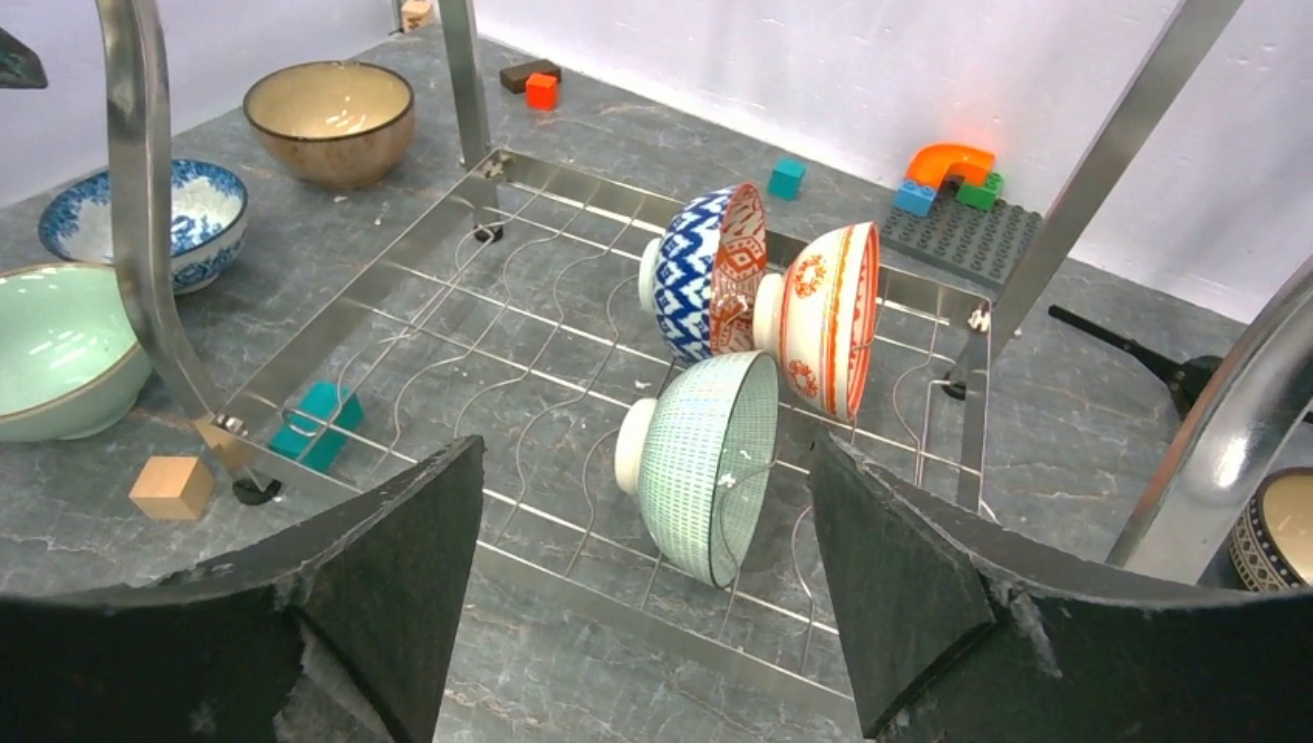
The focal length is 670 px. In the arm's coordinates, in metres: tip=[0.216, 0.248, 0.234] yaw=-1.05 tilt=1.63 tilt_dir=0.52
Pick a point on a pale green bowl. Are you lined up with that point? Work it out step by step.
Pale green bowl: at (75, 364)
Going straight down, the gripper lands at: (610, 730)
Gap right in the picture ≈ -0.328 m
Gap up in the picture ≈ 0.184 m
Picture right, in the arm's axes = (cos(yaw), sin(yaw)) = (cos(-1.05), sin(-1.05)) = (0.498, -0.867)
Picture up, in the arm's axes = (-sin(yaw), cos(yaw)) = (0.867, 0.498)
Move = gap right * picture right + gap up * picture up = -0.328 * (0.498, -0.867) + 0.184 * (0.867, 0.498) = (-0.004, 0.376) m
Goal = tip + move = (0.216, 0.248) + (-0.004, 0.376) = (0.212, 0.624) m
Length of the move = sqrt((-0.004)^2 + 0.376^2) = 0.376 m
Lined up (within 0.02 m)? 0.376 >= 0.02, so no
